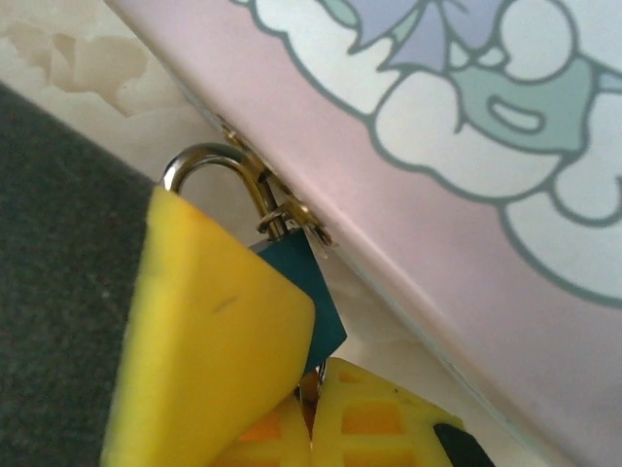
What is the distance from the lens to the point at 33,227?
3.2 cm

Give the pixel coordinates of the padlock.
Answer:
(303,282)

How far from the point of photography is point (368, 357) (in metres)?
0.116

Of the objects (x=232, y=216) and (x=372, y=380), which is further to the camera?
(x=232, y=216)

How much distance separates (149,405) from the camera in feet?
0.122

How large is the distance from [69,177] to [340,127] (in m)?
0.030

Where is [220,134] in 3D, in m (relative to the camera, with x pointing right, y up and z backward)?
(-0.031, 0.035, -0.132)

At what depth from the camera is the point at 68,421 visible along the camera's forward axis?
3.3 centimetres

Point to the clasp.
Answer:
[296,209]

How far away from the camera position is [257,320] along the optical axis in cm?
5.2

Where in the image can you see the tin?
(466, 195)

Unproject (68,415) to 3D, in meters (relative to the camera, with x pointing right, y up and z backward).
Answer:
(-0.021, -0.016, -0.033)

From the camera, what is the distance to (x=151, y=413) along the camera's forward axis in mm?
37

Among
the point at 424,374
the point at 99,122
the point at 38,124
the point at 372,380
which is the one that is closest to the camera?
the point at 38,124

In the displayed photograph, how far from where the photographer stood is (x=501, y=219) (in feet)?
0.148

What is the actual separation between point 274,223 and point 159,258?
0.153 ft

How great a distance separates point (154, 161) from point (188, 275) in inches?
4.17

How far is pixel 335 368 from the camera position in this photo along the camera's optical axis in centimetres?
8.6

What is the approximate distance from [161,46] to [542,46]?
50 mm

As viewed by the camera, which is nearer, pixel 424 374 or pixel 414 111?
pixel 414 111
